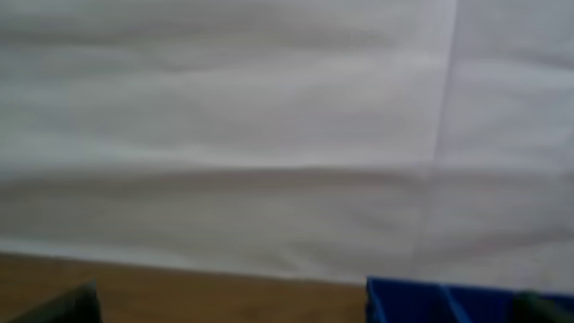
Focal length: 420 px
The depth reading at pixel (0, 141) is 626 millimeters.
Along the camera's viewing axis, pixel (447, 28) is 581 millimeters out.
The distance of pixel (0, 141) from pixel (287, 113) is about 424 millimeters.
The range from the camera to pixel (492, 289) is 539 millimeters.
